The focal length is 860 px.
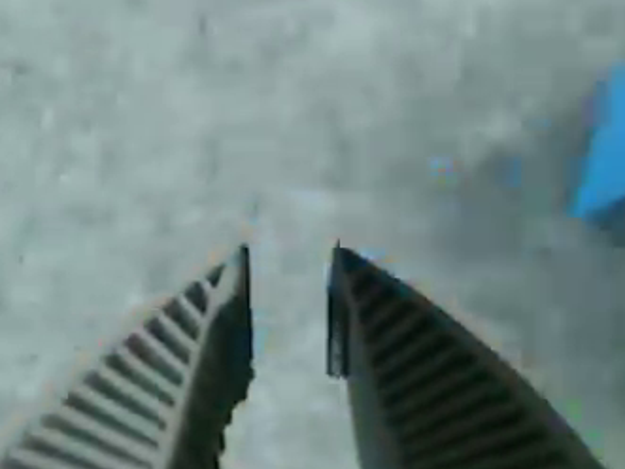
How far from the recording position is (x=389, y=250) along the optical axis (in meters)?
0.168

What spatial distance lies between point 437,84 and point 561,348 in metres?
0.055

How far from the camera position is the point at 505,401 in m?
0.095

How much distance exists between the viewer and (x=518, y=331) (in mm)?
164

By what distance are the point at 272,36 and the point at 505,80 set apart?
0.154 ft

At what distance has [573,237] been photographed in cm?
16.2

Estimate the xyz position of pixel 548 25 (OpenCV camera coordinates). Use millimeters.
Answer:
(45, -40, 161)

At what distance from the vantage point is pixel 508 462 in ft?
0.287

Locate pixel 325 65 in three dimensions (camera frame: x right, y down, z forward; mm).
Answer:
(3, -34, 169)

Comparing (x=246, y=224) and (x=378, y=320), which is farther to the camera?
(x=246, y=224)

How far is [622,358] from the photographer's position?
6.34 inches

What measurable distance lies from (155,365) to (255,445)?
0.263 ft

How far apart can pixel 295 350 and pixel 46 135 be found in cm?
6.9

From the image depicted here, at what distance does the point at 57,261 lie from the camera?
0.596 ft

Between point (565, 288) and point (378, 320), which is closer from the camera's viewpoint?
point (378, 320)

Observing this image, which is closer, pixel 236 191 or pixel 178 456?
pixel 178 456

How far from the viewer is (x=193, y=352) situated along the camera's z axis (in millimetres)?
102

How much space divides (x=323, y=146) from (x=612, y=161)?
0.054 m

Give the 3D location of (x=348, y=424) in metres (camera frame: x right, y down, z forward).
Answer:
(0.007, 0.037, 0.171)

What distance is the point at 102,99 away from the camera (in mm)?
179

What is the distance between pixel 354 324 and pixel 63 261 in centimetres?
9.0
